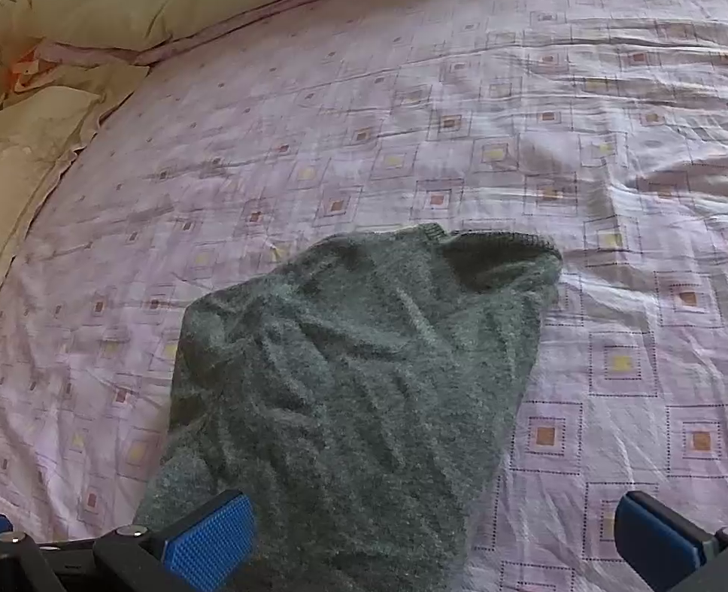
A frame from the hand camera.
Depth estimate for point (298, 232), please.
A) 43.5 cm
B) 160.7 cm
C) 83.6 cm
A
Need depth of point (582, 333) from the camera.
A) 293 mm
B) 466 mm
A
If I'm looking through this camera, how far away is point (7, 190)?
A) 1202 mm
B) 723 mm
B
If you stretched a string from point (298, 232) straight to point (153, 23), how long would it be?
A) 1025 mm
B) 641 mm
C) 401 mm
B
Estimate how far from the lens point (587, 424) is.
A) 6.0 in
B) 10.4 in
B
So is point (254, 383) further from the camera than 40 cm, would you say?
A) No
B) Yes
A
